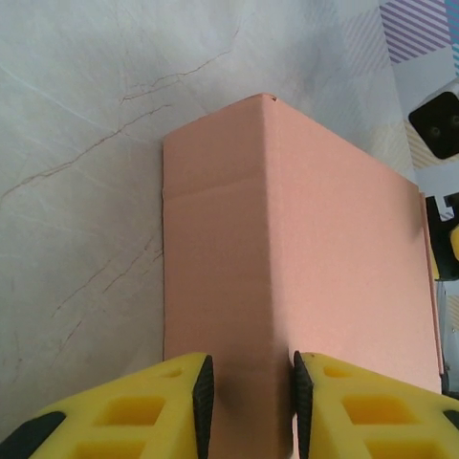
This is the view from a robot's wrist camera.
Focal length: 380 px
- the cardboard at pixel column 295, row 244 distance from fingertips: 0.03 metres
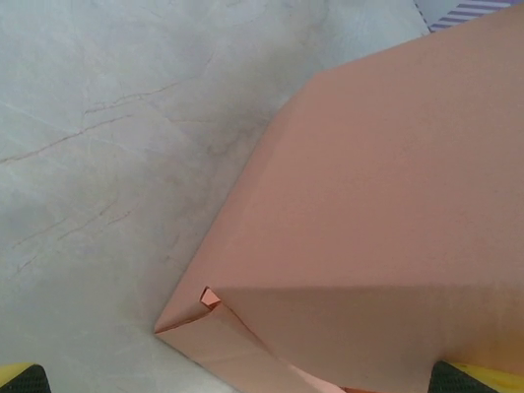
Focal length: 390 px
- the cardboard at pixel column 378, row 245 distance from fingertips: 0.05 metres
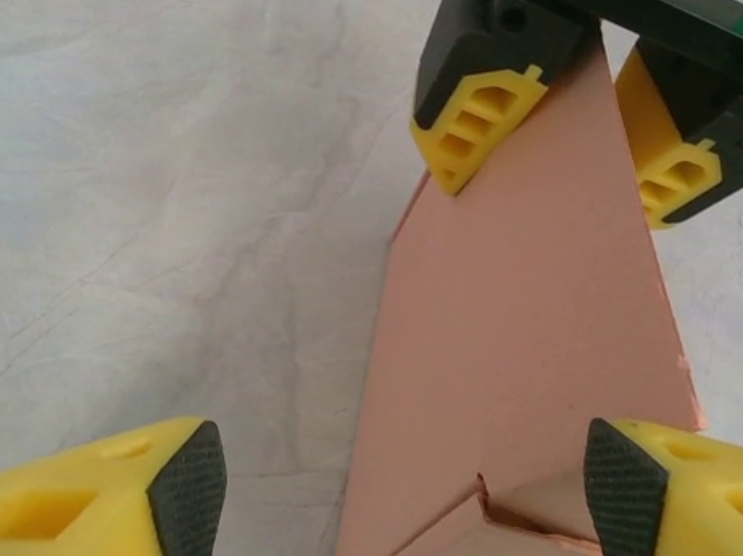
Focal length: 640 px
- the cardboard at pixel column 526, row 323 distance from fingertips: 0.04 metres
